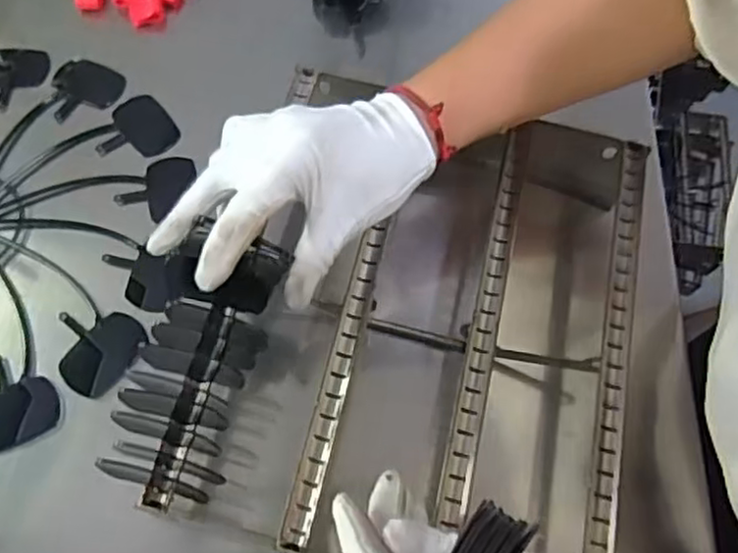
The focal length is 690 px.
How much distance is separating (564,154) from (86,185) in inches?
13.75

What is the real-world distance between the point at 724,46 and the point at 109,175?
1.328 feet

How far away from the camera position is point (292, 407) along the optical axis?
1.665 feet

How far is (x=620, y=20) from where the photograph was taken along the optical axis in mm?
397

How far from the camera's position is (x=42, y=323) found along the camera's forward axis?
452 mm

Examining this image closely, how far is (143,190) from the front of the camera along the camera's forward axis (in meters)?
0.502

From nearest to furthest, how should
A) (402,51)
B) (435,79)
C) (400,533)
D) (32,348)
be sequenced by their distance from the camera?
(400,533)
(435,79)
(32,348)
(402,51)

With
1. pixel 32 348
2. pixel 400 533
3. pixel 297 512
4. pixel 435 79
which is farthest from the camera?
pixel 32 348

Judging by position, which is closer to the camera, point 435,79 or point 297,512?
point 297,512

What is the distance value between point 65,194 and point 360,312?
24.8cm

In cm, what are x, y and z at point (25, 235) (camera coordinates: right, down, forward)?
(-24.6, -2.9, 47.7)

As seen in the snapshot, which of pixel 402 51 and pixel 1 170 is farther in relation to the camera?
pixel 402 51

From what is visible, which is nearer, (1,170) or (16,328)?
(16,328)

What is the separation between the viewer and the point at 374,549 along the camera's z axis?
29.6 centimetres

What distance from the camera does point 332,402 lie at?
389 mm

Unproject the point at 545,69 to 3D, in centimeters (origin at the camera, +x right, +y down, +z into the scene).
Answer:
(10.0, -11.9, 40.3)

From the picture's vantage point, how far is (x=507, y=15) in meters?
0.404

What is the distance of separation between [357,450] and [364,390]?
4.3cm

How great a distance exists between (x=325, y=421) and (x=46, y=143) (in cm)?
31.8

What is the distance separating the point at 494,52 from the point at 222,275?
0.199 meters

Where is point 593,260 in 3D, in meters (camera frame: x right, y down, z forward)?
(0.205, -0.015, 0.656)

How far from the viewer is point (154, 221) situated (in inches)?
19.30

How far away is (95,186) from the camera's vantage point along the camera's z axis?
500mm
